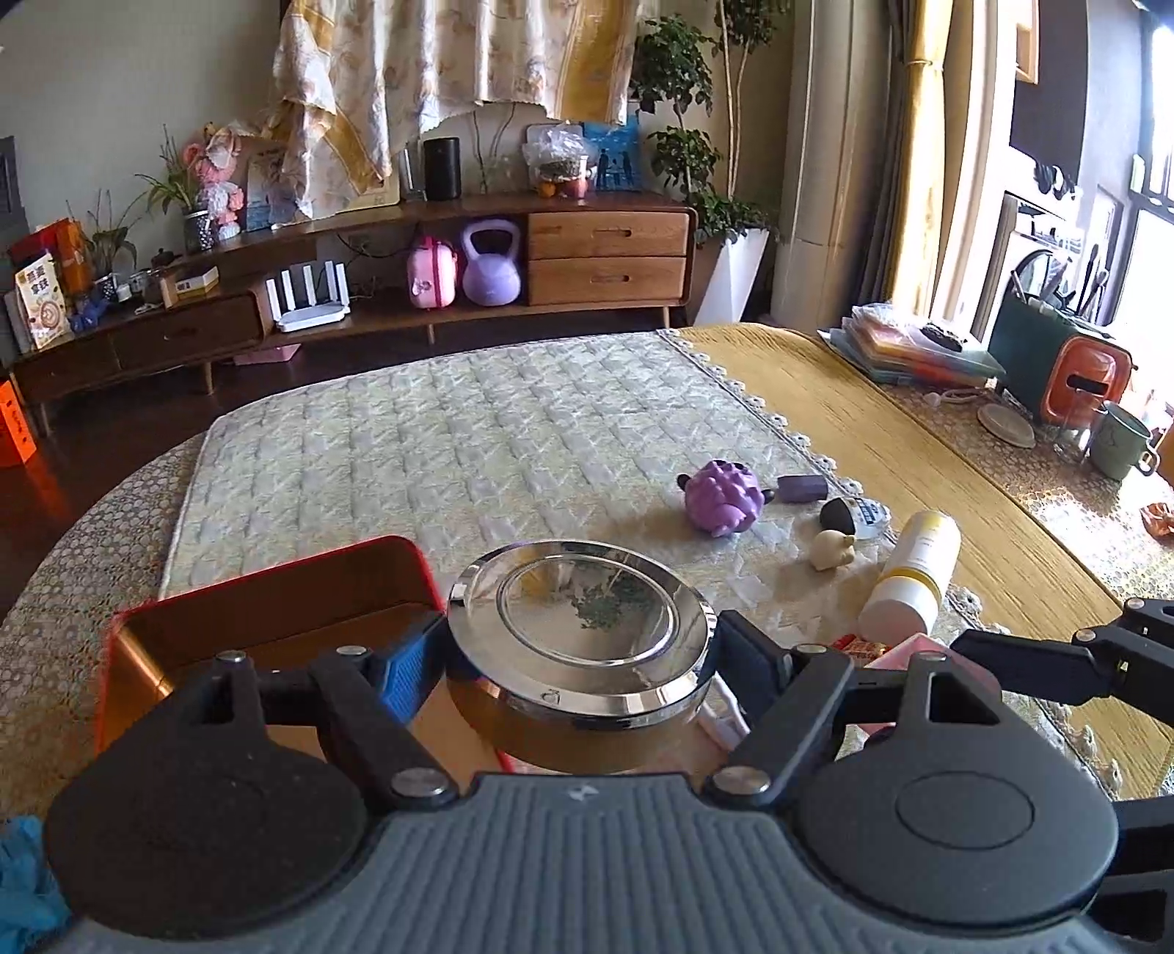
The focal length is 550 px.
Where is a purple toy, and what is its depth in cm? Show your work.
Position in the image: (723, 500)
Endpoints: (687, 514), (757, 482)
Size in the image = √((757 - 687)² + (514 - 482)²) = 77 px
True size ≈ 5.0 cm
Distance from the camera = focal length × true size / size in the image = 550 × 5.0 / 77 = 35.7 cm
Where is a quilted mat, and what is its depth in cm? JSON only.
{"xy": [478, 441], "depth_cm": 44.5}
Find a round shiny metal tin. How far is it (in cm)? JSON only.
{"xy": [580, 624], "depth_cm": 12.8}
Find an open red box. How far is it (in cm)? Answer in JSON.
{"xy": [279, 610], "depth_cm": 25.8}
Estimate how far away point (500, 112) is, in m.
1.495
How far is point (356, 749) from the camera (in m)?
0.066
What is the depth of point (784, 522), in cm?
37.5
